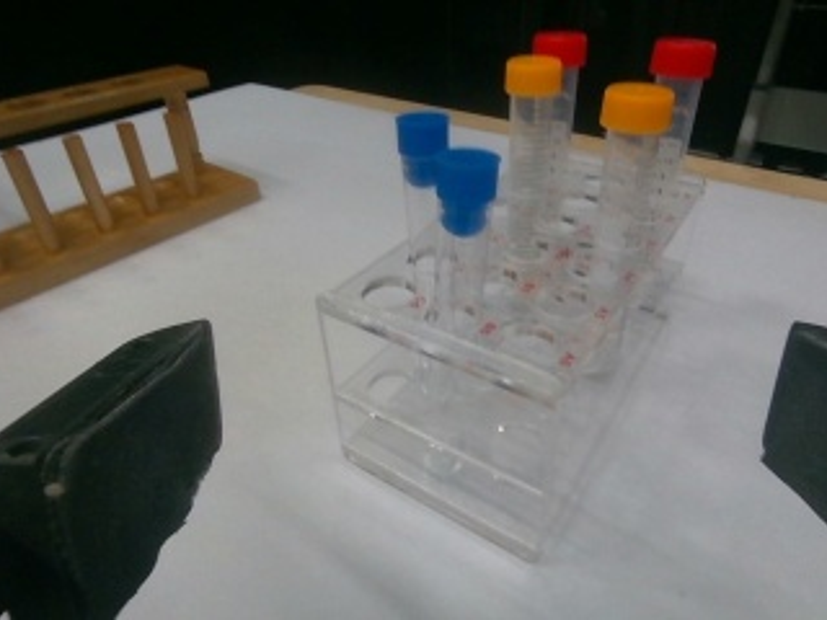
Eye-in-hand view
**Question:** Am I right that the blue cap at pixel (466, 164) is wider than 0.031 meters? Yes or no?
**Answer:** No

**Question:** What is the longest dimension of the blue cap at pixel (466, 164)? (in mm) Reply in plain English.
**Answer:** In the real world, the longest dimension of the blue cap at pixel (466, 164) is about 22 millimeters.

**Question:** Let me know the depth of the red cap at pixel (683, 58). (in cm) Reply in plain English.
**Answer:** In camera coordinates, the red cap at pixel (683, 58) has a depth of 19.8 centimeters.

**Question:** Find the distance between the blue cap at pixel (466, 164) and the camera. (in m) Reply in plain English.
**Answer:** From the lens, the blue cap at pixel (466, 164) is about 0.137 meters away.

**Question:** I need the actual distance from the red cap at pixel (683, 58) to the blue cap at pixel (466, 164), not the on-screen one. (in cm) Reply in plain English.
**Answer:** In the real scene, the red cap at pixel (683, 58) and the blue cap at pixel (466, 164) are separated by 11.4 centimeters, point to point.

